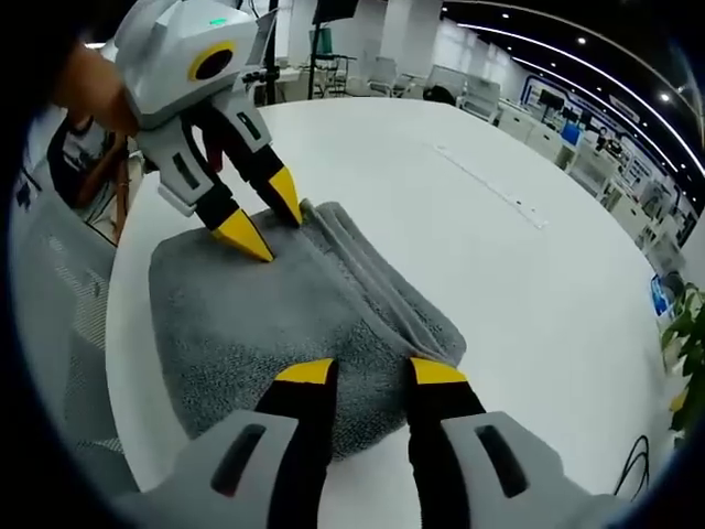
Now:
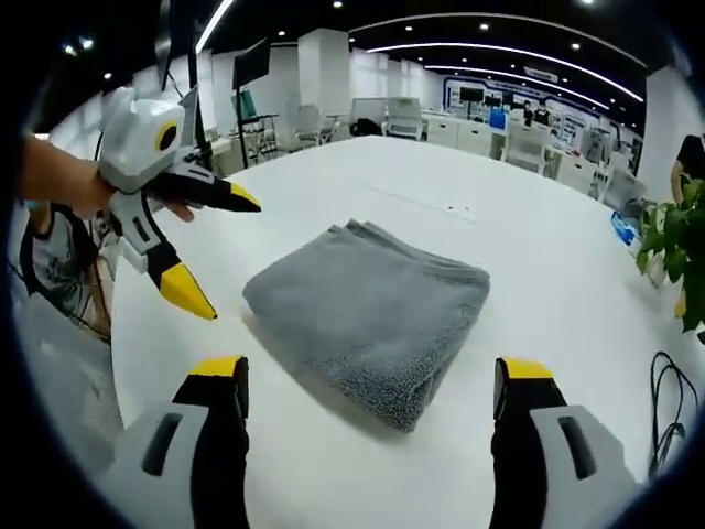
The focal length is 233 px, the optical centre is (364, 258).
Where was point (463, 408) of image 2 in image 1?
hidden
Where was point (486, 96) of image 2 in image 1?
[565, 107]
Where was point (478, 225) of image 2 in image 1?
[541, 232]
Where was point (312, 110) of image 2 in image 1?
[389, 64]
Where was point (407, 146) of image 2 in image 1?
[481, 126]
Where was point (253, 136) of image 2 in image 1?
[324, 72]
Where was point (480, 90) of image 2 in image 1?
[561, 100]
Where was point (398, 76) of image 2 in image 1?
[483, 57]
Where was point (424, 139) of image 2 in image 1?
[496, 125]
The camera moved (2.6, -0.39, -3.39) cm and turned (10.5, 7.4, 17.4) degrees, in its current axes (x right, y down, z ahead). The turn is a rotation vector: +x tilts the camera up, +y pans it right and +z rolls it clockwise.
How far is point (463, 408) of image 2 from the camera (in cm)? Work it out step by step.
Same point in image 1: hidden, so can't triangulate
Depth ≈ 14.8 cm
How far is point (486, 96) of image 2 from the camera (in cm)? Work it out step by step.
Same point in image 1: (565, 107)
Lens distortion: too large to triangulate
Depth ≈ 380.5 cm
